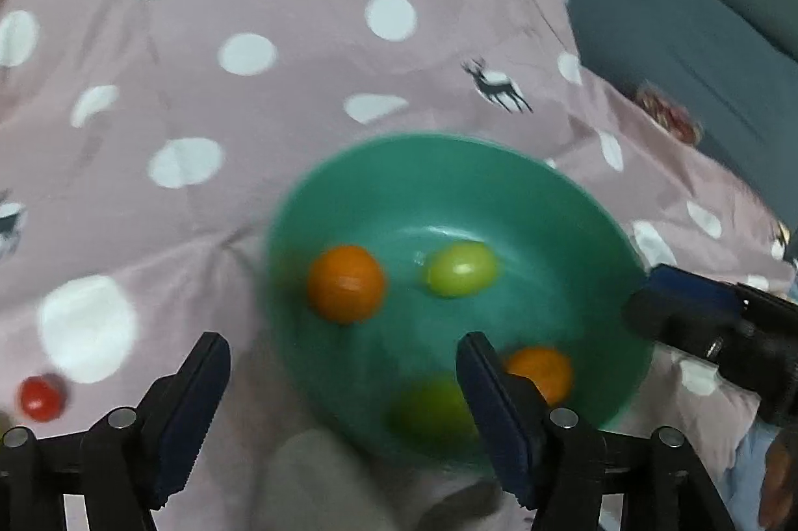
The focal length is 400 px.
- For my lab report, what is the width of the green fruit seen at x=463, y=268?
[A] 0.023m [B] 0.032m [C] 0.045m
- [C]
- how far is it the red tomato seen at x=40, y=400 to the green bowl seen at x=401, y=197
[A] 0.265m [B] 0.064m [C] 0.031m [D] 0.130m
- [A]
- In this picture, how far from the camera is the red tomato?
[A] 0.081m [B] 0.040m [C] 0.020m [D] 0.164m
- [D]
